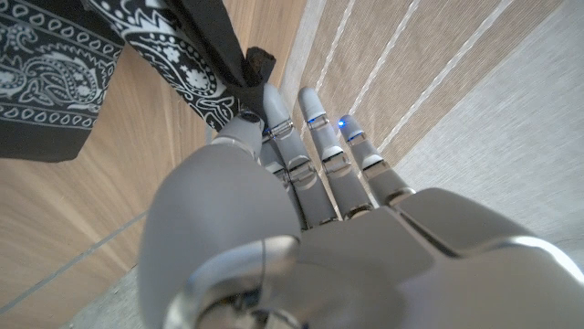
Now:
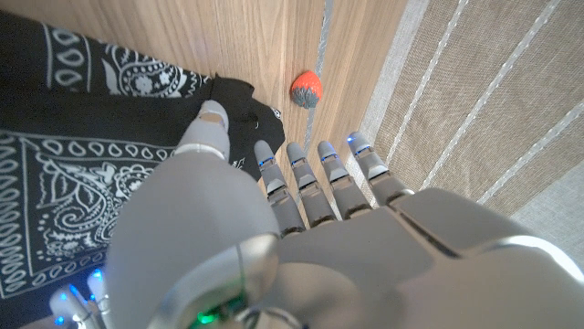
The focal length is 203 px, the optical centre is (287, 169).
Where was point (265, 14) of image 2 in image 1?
out of view
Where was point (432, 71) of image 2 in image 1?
[353, 5]
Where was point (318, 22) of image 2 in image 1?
out of view
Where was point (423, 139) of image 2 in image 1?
[341, 83]
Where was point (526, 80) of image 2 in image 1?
[425, 25]
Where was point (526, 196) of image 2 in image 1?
[412, 141]
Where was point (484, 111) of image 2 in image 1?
[392, 55]
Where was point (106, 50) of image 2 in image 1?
out of view
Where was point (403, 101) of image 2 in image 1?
[326, 40]
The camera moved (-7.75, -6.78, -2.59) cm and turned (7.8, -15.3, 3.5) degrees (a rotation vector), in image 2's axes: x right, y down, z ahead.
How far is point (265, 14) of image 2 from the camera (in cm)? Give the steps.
Match in image 1: out of view, so can't triangulate
Estimated depth ≈ 19.6 cm
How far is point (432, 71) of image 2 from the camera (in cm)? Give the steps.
Match in image 1: (353, 5)
Lens distortion: small, but non-square pixels can throw off triangulation
Estimated depth ≈ 41.3 cm
